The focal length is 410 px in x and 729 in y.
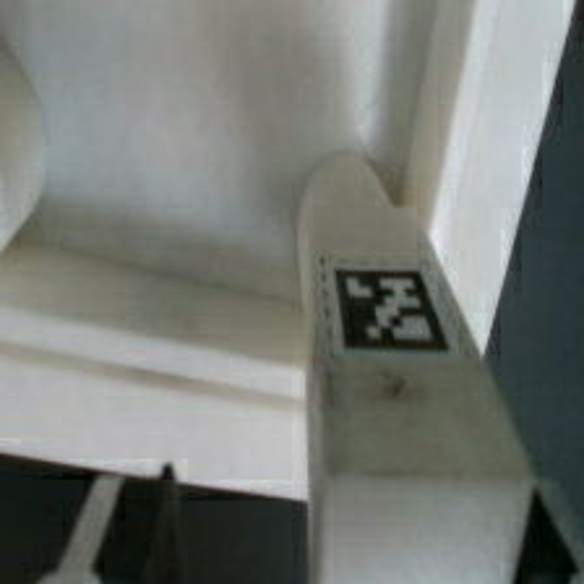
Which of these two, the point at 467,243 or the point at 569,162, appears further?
the point at 569,162

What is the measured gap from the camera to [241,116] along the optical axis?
0.437 ft

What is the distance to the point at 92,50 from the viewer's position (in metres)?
0.125

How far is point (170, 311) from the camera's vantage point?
5.24 inches

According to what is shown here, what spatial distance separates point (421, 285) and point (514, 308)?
0.097 metres

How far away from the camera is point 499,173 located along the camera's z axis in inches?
4.66

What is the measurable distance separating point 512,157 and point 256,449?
0.093 m

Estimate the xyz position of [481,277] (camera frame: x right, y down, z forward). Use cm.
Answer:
(5.7, -0.2, 12.6)

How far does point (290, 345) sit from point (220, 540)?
0.077 metres

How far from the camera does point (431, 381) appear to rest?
75 millimetres

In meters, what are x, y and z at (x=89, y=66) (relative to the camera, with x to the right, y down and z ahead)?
(-0.063, -0.038, 0.126)

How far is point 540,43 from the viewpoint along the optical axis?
0.360 feet

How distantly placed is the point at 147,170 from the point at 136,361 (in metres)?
0.036

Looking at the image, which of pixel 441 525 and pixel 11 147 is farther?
pixel 11 147

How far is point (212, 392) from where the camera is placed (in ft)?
0.430

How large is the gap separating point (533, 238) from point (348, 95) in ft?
0.265

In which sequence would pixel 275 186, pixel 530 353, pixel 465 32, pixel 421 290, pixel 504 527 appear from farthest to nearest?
1. pixel 530 353
2. pixel 275 186
3. pixel 465 32
4. pixel 421 290
5. pixel 504 527

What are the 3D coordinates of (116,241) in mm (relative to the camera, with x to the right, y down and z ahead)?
(-61, -9, 140)

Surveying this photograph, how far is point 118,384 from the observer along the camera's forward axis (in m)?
0.127

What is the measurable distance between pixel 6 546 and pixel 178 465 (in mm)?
94

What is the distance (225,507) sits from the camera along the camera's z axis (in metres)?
0.178

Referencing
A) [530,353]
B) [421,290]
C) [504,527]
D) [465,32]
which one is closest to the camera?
[504,527]

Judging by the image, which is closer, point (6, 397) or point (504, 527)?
point (504, 527)
